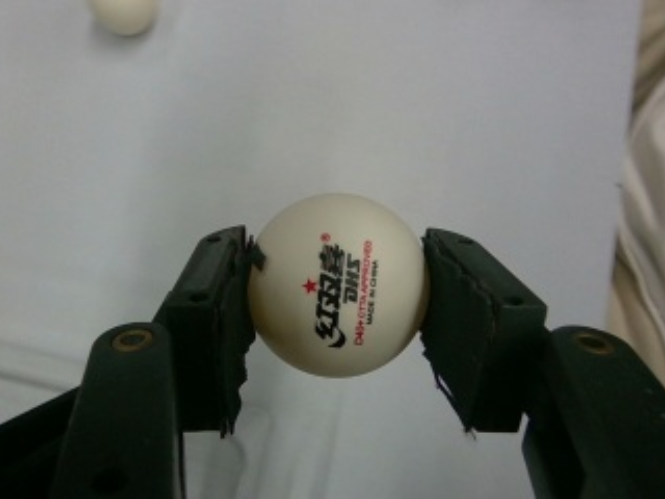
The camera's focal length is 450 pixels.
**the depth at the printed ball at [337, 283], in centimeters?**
about 7.7 cm

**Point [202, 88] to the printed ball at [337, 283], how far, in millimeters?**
about 237 mm

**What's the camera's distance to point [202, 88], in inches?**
about 10.7 in

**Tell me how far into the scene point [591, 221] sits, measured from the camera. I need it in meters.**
about 0.263 m

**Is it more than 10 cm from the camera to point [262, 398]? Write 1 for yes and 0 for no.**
1

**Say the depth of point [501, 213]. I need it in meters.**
about 0.263 m

